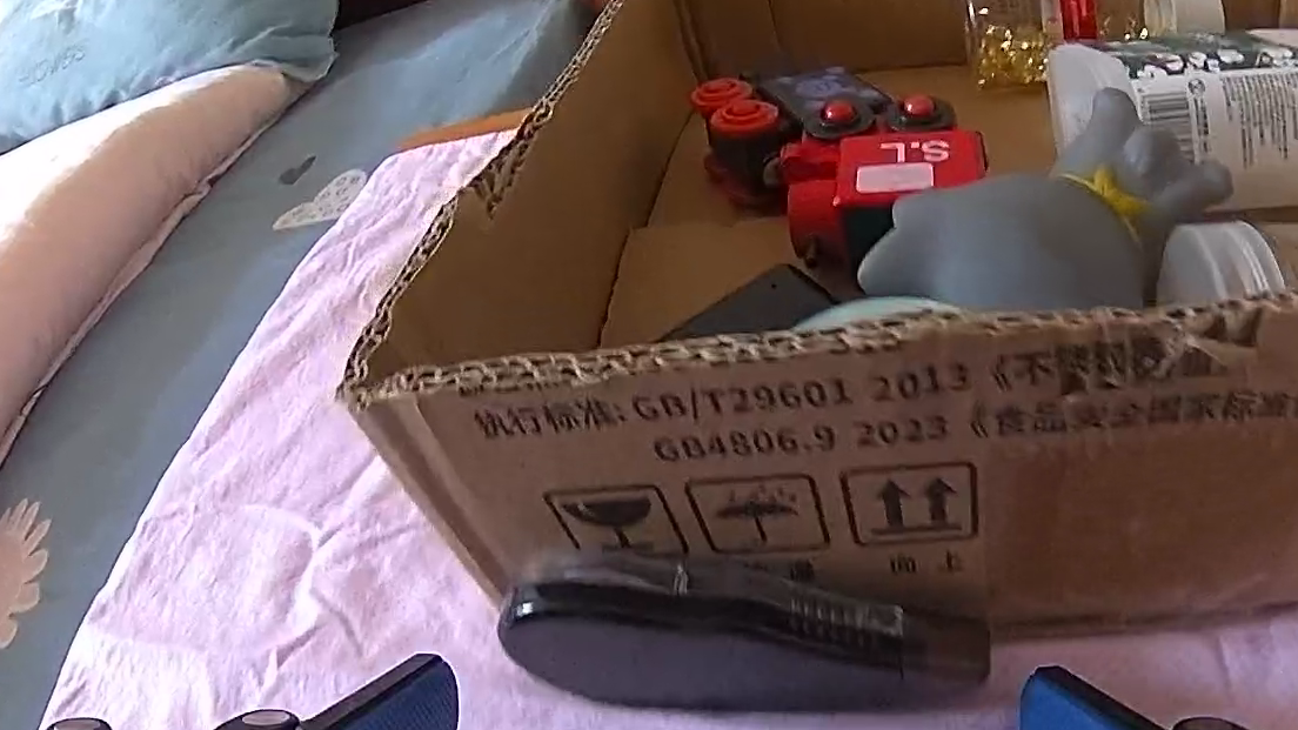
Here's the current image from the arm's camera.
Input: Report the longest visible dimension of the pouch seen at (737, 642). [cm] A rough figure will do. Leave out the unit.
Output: 8
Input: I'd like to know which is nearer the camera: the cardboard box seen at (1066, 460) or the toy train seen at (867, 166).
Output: cardboard box
